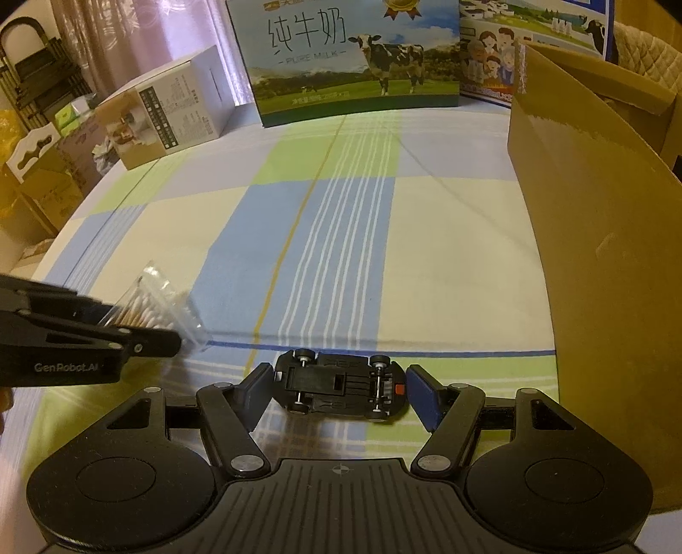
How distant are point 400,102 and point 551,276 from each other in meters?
0.313

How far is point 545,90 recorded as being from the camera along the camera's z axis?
5.81 inches

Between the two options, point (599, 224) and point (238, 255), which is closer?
point (599, 224)

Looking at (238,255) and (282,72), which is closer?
(238,255)

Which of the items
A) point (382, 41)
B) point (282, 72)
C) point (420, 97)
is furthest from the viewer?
point (420, 97)

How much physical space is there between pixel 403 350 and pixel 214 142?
0.402 meters

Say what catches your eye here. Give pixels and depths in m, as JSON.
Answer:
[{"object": "cardboard box", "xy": [596, 238], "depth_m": 0.111}, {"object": "upside-down toy car", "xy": [338, 385], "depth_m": 0.138}]

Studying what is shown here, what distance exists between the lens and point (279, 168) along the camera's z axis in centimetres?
31.7

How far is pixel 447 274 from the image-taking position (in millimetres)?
205

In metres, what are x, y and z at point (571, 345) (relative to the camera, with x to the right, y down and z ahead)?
(0.124, 0.027, 0.137)

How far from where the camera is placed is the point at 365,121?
35.8 centimetres

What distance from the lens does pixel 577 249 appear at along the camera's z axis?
0.442 ft

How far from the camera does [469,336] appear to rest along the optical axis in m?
0.176

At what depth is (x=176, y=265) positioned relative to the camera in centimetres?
25.5

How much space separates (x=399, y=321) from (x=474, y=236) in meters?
0.092

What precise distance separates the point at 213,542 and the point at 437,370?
0.496 feet

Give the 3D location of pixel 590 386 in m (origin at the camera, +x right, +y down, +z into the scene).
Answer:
(0.114, 0.041, 0.108)

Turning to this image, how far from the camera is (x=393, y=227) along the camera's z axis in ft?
0.782
